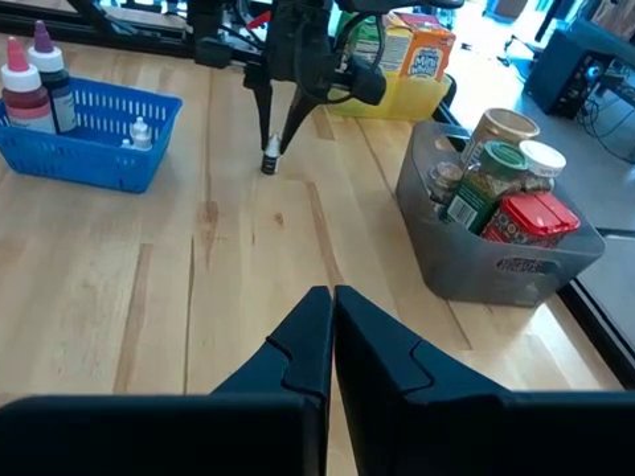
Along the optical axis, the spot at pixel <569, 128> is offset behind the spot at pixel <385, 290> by 109 inches.
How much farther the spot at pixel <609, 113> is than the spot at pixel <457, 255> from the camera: 115 inches.
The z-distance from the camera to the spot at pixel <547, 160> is 16 inches.
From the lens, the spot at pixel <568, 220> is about 15 inches away.
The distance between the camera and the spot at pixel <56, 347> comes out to 11 inches.
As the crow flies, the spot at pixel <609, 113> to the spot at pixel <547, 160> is 142 inches.
